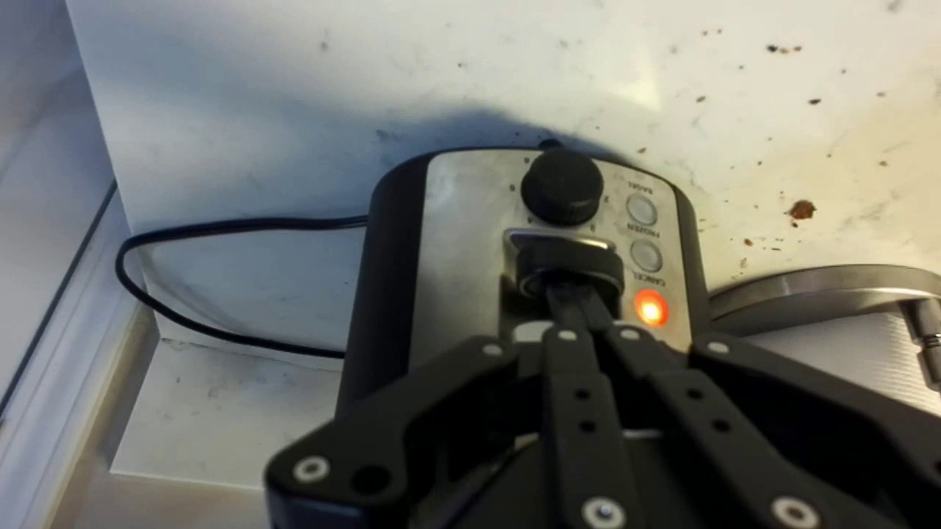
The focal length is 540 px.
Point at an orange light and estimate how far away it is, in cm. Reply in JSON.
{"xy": [651, 309], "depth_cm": 18.7}
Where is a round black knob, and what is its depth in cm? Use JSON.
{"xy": [563, 184], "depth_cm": 18.8}
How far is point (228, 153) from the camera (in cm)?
25.2
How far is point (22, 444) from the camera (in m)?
0.406
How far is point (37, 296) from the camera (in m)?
0.468
